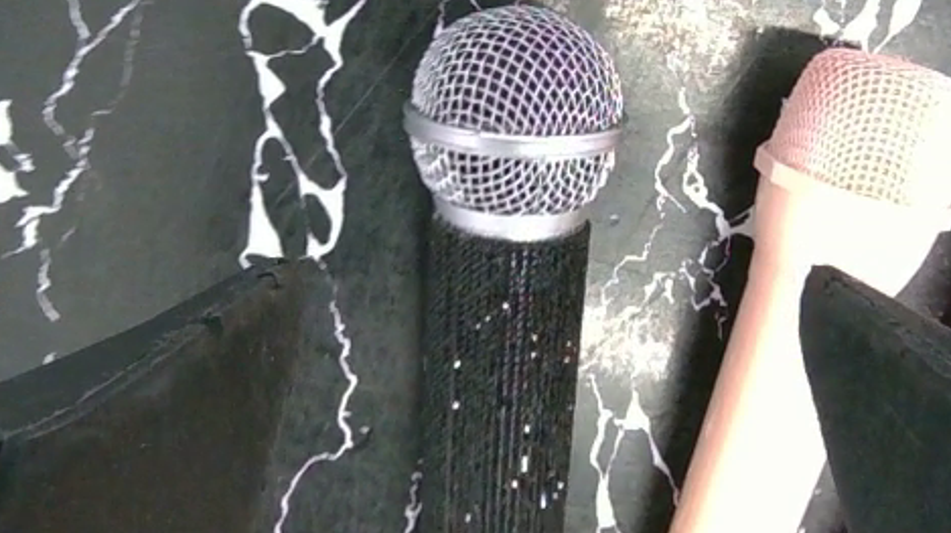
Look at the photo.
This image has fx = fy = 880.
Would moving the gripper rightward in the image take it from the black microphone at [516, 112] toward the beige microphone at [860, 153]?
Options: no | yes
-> yes
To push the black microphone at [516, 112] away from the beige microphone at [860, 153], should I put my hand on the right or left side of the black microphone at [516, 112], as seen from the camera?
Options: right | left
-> right
